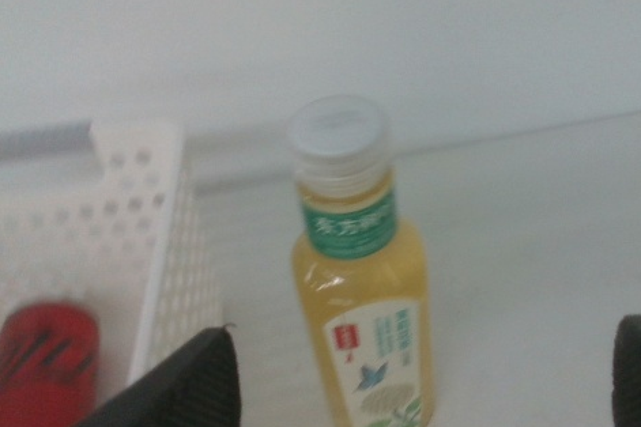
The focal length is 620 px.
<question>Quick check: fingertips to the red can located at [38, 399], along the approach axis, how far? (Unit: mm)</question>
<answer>160 millimetres</answer>
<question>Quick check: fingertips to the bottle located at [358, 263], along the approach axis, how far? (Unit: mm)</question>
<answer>139 millimetres</answer>
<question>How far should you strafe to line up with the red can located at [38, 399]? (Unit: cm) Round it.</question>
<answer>left 19 centimetres</answer>
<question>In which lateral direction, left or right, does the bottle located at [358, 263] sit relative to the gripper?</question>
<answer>left</answer>
